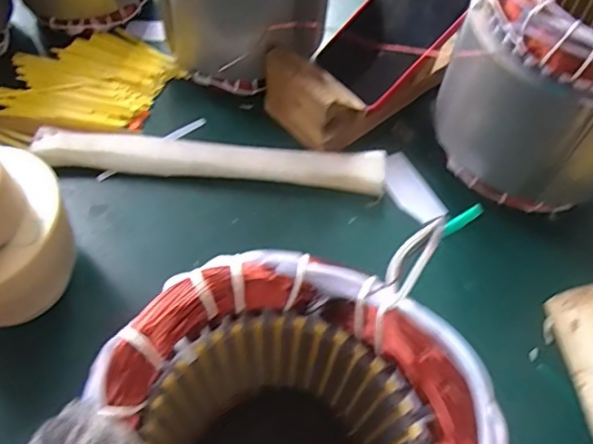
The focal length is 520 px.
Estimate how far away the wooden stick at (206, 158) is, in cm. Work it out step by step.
Edges: (29, 150), (385, 174)
True size ≈ 31.0 cm
Size in pixels = √((385 - 29)² + (174 - 150)²) = 357 px
Depth = focal length × true size / size in pixels = 520 × 31.0 / 357 = 45.2 cm
